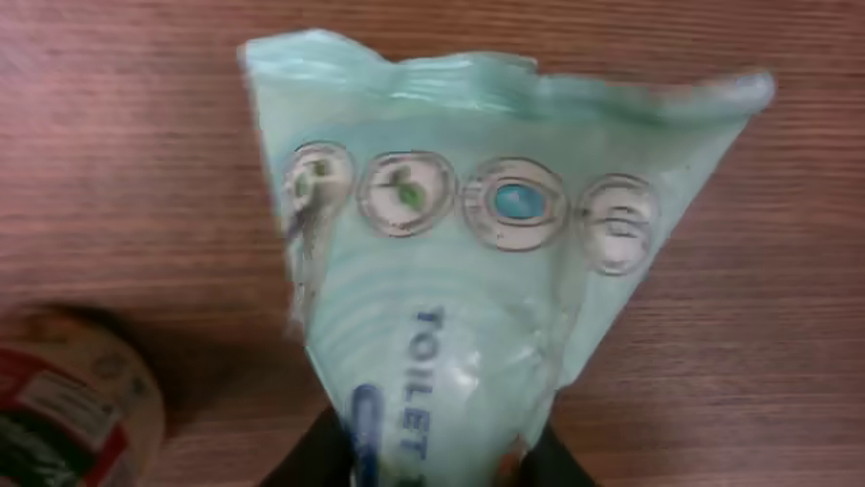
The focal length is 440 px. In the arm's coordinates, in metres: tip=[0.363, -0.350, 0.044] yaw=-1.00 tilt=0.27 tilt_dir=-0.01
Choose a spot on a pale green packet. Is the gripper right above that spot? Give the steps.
Pale green packet: pixel (493, 291)
Spot straight below the gripper: (407, 308)
Offset right in the picture: about 0.011 m
Offset up in the picture: about 0.026 m
Picture right, in the arm's axes = (cos(yaw), sin(yaw)) = (cos(-1.00), sin(-1.00)) = (0.540, -0.841)
Picture up, in the arm's axes = (-sin(yaw), cos(yaw)) = (0.841, 0.540)
Move = offset right * picture right + offset up * picture up = 0.011 * (0.540, -0.841) + 0.026 * (0.841, 0.540) = (0.028, 0.005) m
Goal = tip + move = (0.363, -0.350) + (0.028, 0.005) = (0.391, -0.345) m
Length of the move = sqrt(0.028^2 + 0.005^2) = 0.028 m
Lined up (within 0.02 m)? 0.028 >= 0.02, so no
